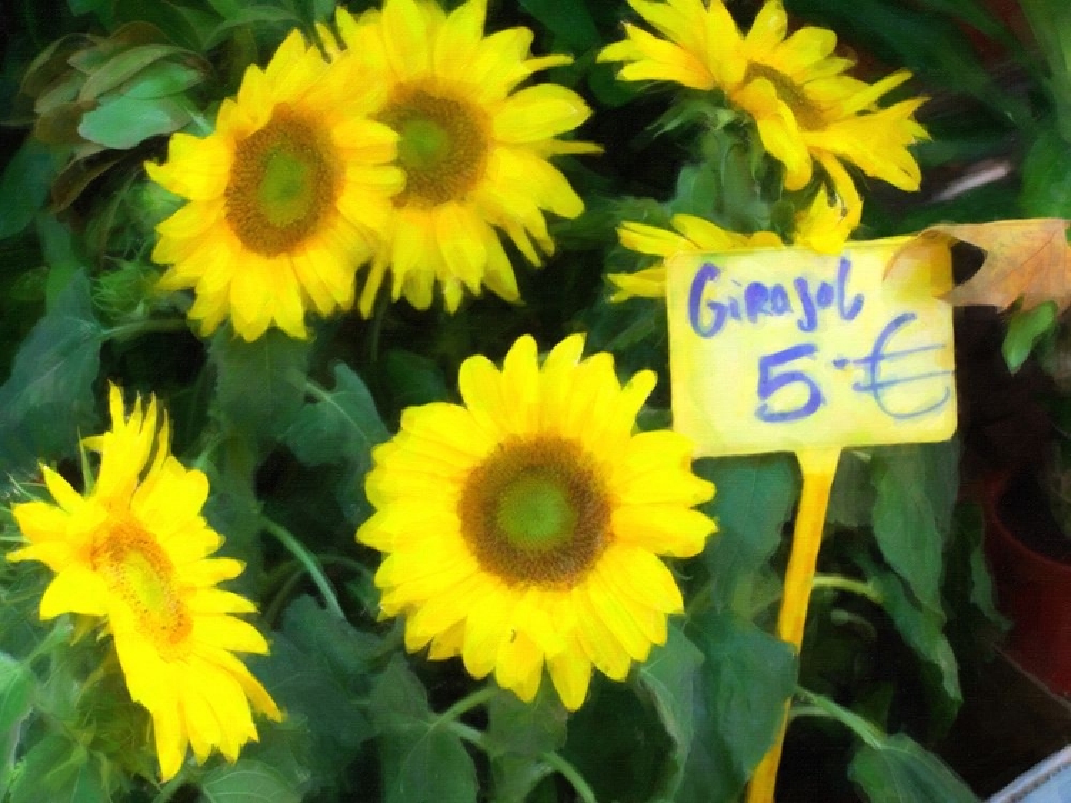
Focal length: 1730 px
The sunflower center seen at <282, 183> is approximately 0.055m in width.
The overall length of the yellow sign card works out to 0.108m.
